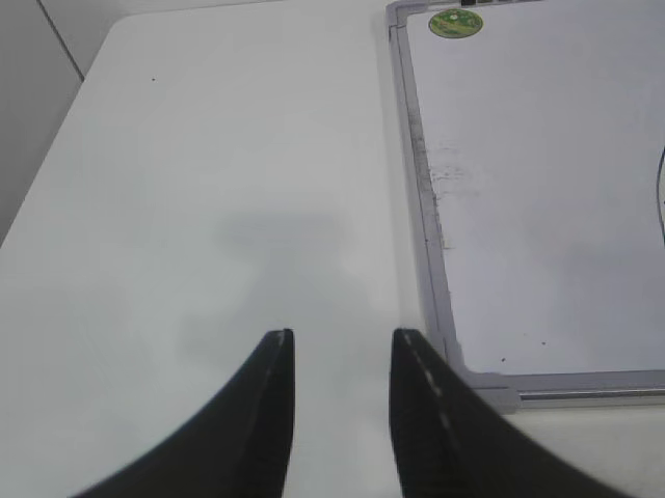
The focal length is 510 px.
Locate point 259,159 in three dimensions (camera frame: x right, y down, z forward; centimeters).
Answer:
(-6.5, -6.5, 45.4)

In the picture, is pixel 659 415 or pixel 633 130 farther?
pixel 633 130

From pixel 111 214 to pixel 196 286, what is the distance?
0.384 ft

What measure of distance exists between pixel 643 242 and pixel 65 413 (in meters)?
0.397

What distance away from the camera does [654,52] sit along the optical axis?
1.558ft

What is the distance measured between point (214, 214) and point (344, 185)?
4.31 inches

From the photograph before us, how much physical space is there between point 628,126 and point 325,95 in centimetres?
26.4

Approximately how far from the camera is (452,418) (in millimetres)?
80

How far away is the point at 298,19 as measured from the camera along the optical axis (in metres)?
0.591

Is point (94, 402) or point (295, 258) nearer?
point (94, 402)

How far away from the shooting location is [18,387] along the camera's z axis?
1.120ft

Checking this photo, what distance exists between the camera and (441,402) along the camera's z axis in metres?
0.085

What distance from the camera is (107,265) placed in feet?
1.306

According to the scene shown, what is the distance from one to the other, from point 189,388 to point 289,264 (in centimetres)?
10.9

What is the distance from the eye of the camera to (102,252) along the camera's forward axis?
1.335 ft

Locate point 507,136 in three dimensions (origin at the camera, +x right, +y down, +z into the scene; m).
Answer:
(0.147, -0.081, 0.432)

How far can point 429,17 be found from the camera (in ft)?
1.831

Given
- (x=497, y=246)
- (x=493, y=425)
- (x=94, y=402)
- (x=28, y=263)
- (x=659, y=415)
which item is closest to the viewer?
(x=493, y=425)

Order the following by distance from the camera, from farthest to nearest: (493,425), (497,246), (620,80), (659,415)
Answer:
(620,80) > (497,246) > (659,415) > (493,425)

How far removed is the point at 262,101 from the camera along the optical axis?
50.5 centimetres

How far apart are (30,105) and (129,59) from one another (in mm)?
114

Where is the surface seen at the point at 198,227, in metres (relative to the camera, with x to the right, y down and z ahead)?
(-0.107, -0.003, 0.412)

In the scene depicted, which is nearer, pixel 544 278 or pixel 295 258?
pixel 544 278
